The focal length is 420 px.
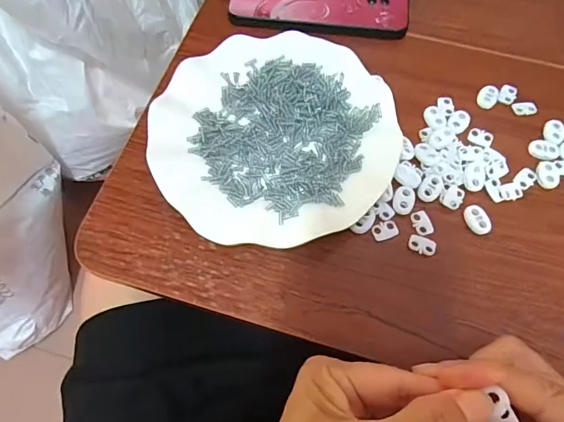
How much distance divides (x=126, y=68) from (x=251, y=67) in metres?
0.367

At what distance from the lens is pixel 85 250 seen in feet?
0.996

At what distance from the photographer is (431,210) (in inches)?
12.34

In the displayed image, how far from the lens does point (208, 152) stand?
1.074 ft

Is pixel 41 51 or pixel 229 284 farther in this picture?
pixel 41 51

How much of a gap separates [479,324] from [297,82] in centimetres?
22.7

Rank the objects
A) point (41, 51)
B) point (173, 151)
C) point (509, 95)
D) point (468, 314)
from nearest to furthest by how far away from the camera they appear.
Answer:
point (468, 314) → point (173, 151) → point (509, 95) → point (41, 51)

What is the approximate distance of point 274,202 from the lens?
0.309m

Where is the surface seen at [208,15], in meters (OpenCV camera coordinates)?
(-0.069, -0.186, 0.401)

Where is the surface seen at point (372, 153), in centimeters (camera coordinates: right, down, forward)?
(6.8, -4.3, 31.8)

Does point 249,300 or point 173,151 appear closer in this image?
point 249,300

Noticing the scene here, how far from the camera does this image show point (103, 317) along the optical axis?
0.356 m

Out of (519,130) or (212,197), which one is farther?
(519,130)

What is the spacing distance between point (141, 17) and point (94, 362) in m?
0.495

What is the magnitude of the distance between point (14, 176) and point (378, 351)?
0.663 meters

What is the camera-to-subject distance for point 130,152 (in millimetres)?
335

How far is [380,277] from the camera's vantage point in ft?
0.967

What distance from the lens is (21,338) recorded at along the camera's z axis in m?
0.714

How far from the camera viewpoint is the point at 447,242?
305mm

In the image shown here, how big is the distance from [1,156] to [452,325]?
0.700 m

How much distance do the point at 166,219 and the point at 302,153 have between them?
0.115 m

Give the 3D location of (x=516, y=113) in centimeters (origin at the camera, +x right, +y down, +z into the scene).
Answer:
(19.4, -8.1, 35.0)

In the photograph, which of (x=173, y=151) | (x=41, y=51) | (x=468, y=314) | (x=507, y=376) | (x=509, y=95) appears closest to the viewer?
(x=507, y=376)
